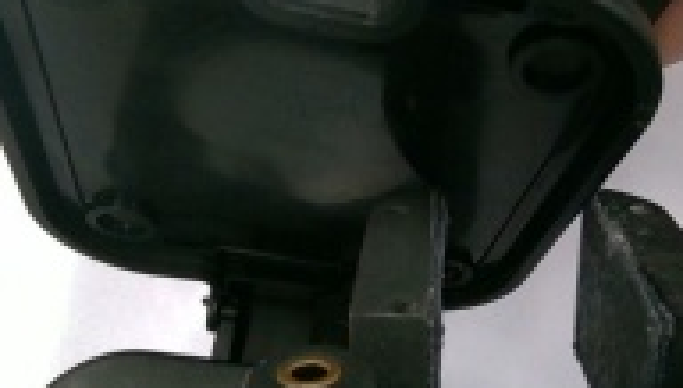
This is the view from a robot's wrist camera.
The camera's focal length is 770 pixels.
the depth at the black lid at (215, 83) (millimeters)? The camera is 77 millimeters from the black lid at (215, 83).
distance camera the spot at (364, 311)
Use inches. The depth is 2.9 inches.
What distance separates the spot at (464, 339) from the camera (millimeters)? It's roughly 225 millimeters from the lens.
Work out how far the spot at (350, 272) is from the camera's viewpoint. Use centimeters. 10.8 centimeters.
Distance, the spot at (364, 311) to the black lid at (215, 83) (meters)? Around 0.026 meters.
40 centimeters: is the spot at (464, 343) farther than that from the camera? no
